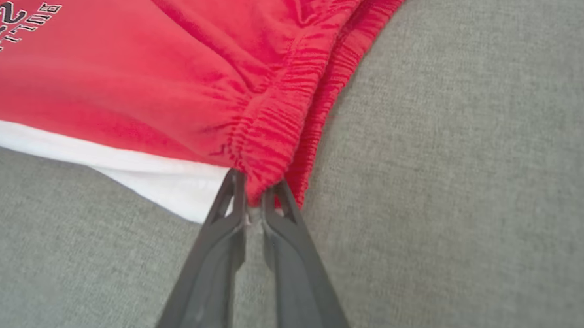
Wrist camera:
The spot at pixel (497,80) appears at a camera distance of 14.1 cm.
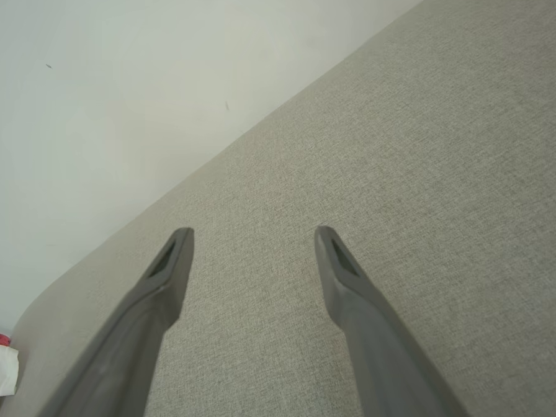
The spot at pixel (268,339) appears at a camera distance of 19.6 cm.
